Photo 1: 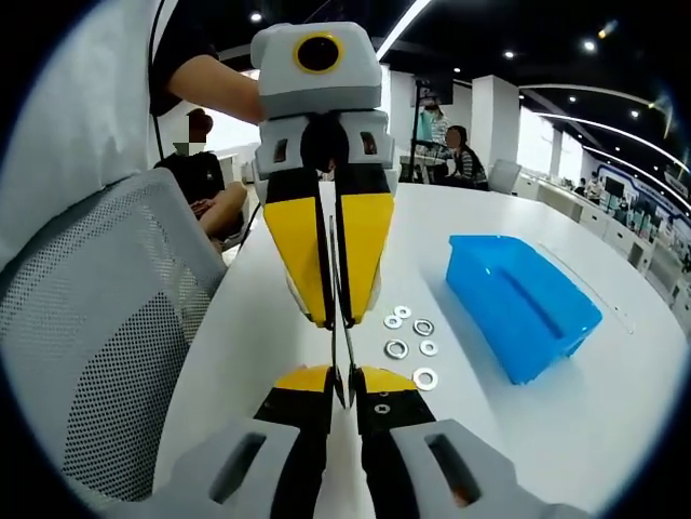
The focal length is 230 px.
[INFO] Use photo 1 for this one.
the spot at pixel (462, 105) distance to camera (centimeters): 333.4
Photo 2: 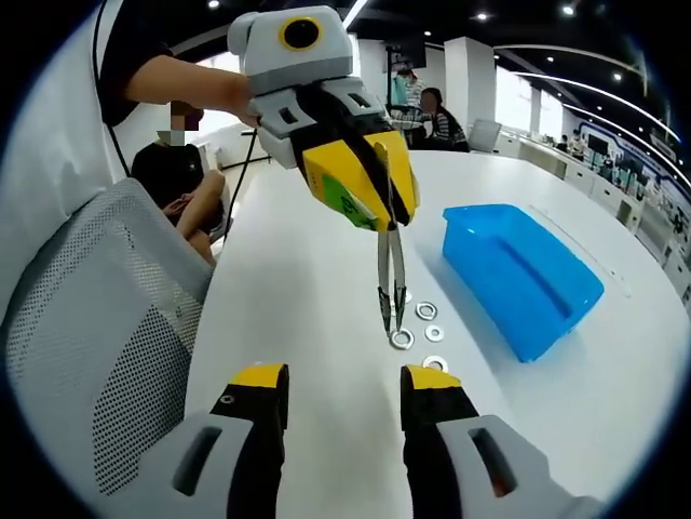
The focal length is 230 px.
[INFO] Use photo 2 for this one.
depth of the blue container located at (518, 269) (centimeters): 20.8
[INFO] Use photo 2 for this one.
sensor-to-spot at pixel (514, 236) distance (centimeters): 23.1
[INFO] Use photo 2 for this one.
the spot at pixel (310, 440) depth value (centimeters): 10.7
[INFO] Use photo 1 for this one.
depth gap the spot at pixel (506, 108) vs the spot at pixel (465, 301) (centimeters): 235.9
